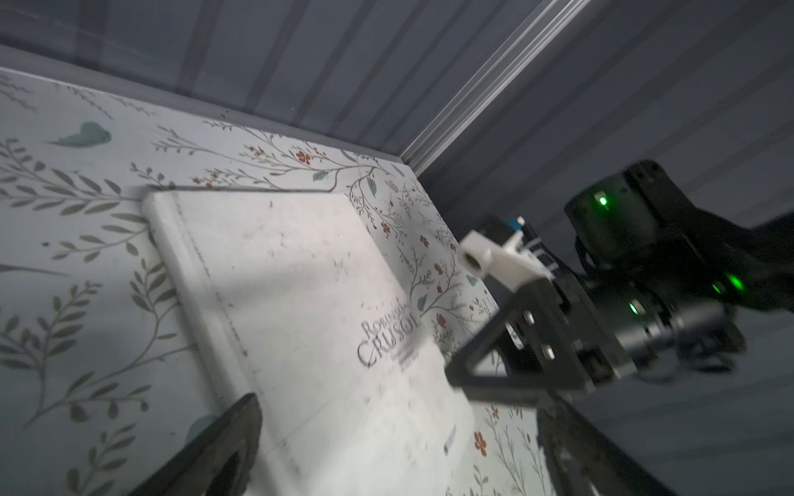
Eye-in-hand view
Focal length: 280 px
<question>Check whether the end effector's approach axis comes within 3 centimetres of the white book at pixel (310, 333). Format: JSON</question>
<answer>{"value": false}</answer>
